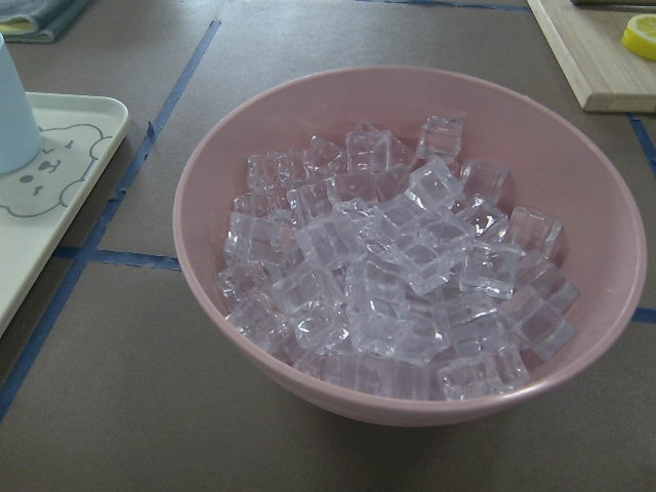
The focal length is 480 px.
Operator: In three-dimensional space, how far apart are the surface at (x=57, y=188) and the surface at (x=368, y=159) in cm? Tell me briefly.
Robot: About 22.8 cm, straight-line.
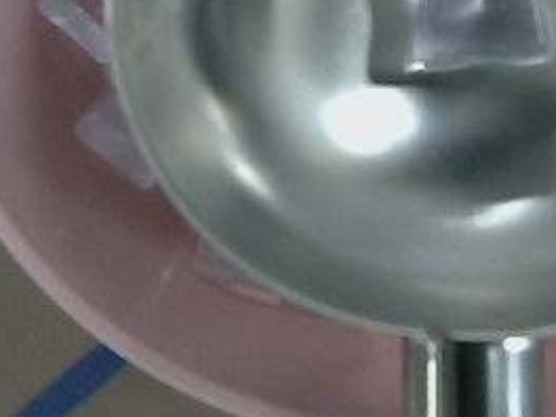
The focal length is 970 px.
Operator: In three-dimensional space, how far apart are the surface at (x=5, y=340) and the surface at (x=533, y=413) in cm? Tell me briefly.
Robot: About 19.4 cm, straight-line.
